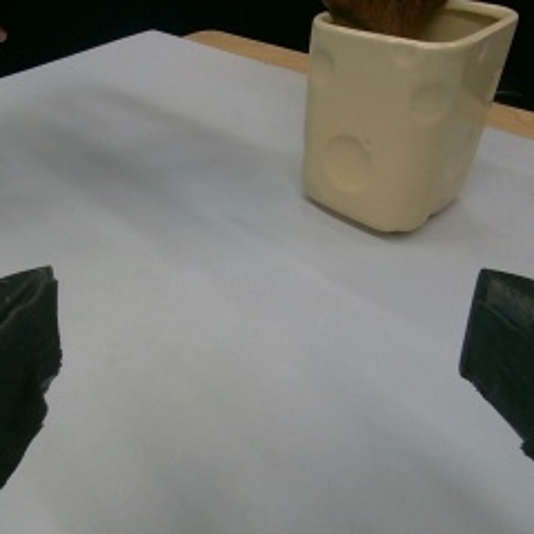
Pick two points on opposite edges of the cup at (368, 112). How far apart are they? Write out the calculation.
Actual size ≈ 9.3 cm
Edges: (305, 109), (483, 120)
Size in the image = √((483 − 305)² + (120 − 109)²) = 178 px
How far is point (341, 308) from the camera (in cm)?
24.4
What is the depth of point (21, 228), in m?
0.313
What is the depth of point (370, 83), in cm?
23.3
